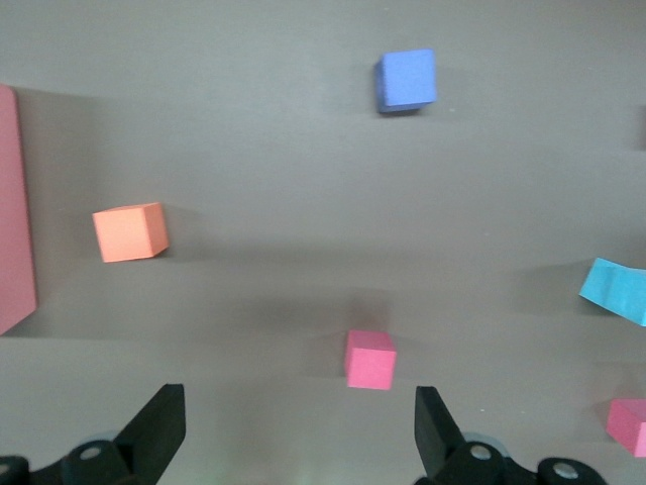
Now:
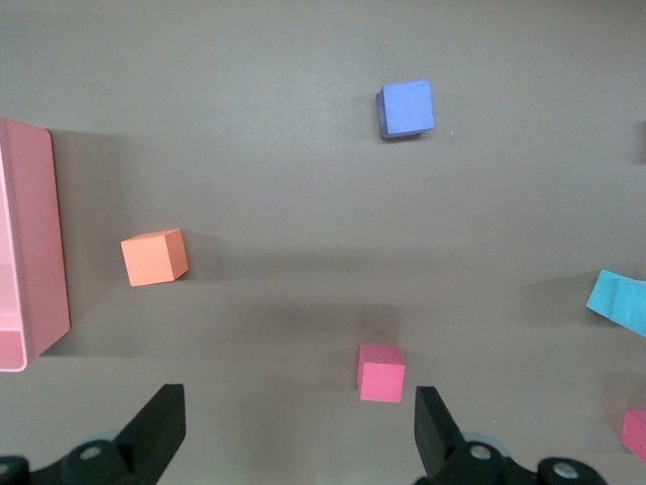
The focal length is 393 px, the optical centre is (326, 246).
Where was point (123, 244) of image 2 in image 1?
[96, 216]
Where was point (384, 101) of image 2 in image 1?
[383, 70]
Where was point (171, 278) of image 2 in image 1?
[148, 255]
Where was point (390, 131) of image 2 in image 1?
[389, 103]
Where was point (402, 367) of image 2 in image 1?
[392, 353]
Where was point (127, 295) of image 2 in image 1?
[100, 272]
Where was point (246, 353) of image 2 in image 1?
[228, 336]
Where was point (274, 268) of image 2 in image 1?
[260, 247]
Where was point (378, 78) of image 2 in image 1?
[376, 47]
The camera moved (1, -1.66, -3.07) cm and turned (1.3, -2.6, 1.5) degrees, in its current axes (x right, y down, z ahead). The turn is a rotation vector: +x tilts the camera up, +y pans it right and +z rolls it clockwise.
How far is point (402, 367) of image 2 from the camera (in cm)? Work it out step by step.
In image 1: (392, 353)
Lens distortion: small
Without the rotation = (392, 353) rotated by (-1.3, 2.6, -1.5) degrees = (414, 362)
Shift in x = 414 - 402 = 12 px
Pixels from centre = 414 - 326 = 88 px
Depth = (focal length * move right - pixels from centre * move ahead) / shift = (393 * 1 - 88 * (-3.07)) / 12 = (393 - (-270.16)) / 12 = 663.16 / 12 = 55.3 cm
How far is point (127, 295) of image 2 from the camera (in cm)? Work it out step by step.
In image 1: (100, 272)
Lens distortion: small
Without the rotation = (100, 272) rotated by (-1.3, 2.6, -1.5) degrees = (124, 286)
Shift in y = 286 - 295 = -9 px, too small to triangulate
Depth ≈ 58.9 cm
